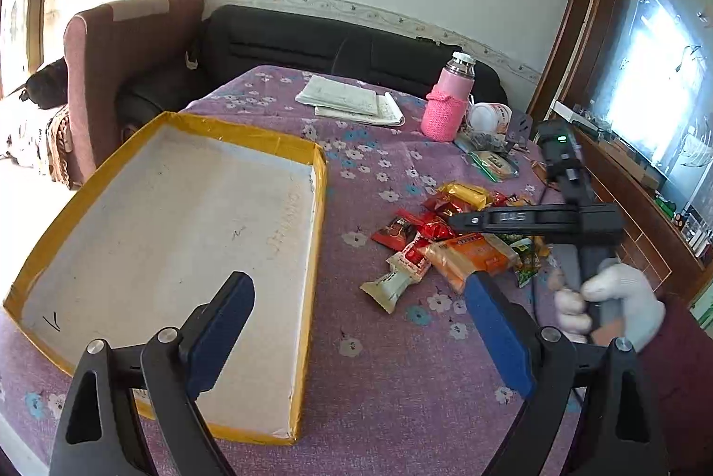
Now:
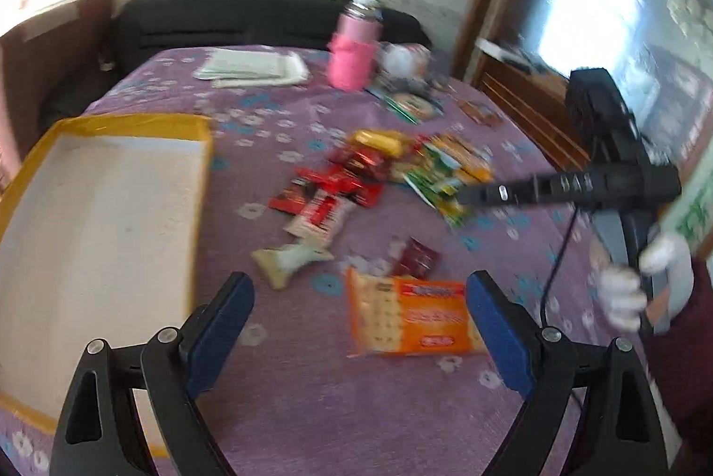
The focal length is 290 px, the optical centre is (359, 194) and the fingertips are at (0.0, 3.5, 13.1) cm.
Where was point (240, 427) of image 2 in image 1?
[328, 426]
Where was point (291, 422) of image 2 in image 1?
[372, 425]
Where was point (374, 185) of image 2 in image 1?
[460, 234]
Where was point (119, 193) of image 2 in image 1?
[224, 196]
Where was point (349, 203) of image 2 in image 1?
[437, 246]
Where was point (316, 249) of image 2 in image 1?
[410, 283]
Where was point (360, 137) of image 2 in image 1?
[450, 189]
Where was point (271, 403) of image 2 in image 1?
[358, 408]
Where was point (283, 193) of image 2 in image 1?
[385, 229]
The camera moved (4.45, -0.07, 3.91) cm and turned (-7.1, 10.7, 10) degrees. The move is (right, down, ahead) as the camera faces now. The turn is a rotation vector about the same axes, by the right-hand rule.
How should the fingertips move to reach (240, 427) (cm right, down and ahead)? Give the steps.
Same point in image 1: (328, 426)
Lens distortion: too large to triangulate
Estimated depth ≈ 11.8 cm
Right of the camera ≈ -6.9 cm
Down from the camera ≈ 13.7 cm
Offset = (right, down, depth) − fingertips = (-6.9, 13.7, 11.8) − (0.0, 3.5, 13.1) = (-6.9, 10.2, -1.3) cm
Would closing now pinch that exact spot? no
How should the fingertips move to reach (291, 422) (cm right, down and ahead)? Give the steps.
Same point in image 1: (372, 425)
Lens distortion: too large to triangulate
Estimated depth ≈ 13.0 cm
Right of the camera ≈ -4.0 cm
Down from the camera ≈ 13.5 cm
Offset = (right, down, depth) − fingertips = (-4.0, 13.5, 13.0) − (0.0, 3.5, 13.1) = (-4.0, 10.0, -0.1) cm
Would closing now pinch that exact spot? no
